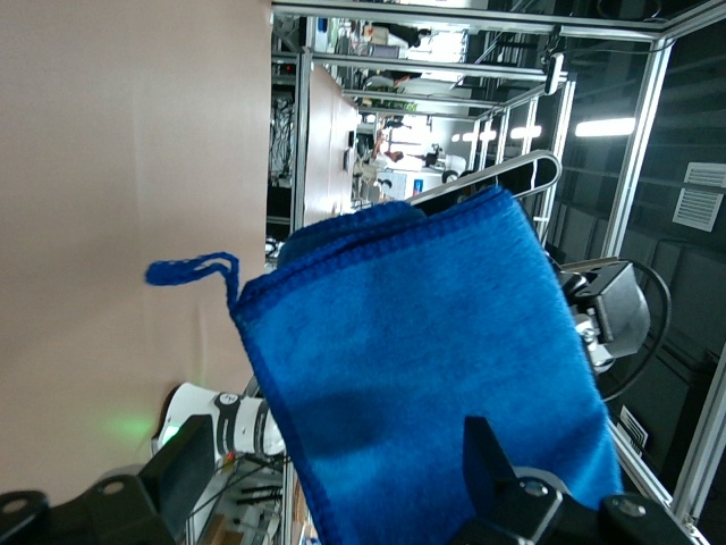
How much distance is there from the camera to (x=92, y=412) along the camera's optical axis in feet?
2.182

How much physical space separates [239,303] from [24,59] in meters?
0.541

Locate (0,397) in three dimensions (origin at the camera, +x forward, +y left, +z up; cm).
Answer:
(49.8, 41.7, -13.7)

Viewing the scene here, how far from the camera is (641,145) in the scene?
1292mm

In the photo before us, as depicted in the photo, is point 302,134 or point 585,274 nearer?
point 585,274

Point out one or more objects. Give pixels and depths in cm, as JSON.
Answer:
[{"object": "towel", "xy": [420, 363], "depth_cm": 15.9}]

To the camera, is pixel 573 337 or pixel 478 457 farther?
pixel 573 337

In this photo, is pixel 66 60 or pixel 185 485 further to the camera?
pixel 66 60

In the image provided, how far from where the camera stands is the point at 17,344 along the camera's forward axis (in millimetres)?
512

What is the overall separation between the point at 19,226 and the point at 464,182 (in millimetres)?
510

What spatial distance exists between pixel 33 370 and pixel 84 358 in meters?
0.093

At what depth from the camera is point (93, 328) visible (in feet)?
2.129

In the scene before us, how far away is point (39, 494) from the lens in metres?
0.116

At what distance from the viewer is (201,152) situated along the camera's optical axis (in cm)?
95.9

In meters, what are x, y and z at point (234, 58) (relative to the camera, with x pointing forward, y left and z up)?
(1.086, 0.329, 0.544)

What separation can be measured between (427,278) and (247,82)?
1.230 m

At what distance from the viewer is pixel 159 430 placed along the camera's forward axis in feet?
2.895

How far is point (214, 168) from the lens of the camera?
1038mm
